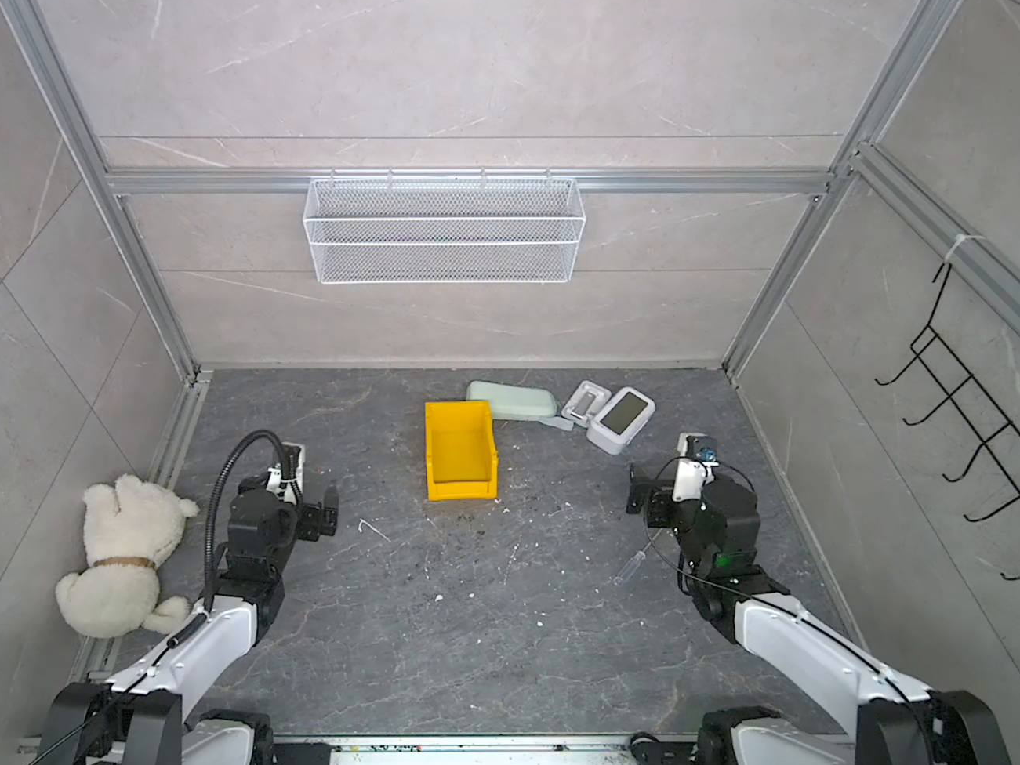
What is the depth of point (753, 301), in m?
1.148
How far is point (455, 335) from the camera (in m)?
1.213
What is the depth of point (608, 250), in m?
1.056
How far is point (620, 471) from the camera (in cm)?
107.2
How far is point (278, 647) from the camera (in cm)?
86.1
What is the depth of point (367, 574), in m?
0.935
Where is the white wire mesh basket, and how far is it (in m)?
(349, 241), 1.024 m
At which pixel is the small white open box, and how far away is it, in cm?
(582, 407), 114.4 cm
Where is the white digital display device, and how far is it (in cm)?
(627, 415), 109.4 cm
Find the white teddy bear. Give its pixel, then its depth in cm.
(133, 523), 89.2 cm
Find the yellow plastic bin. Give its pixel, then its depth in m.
(462, 462), 1.112 m
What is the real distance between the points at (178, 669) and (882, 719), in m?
0.556
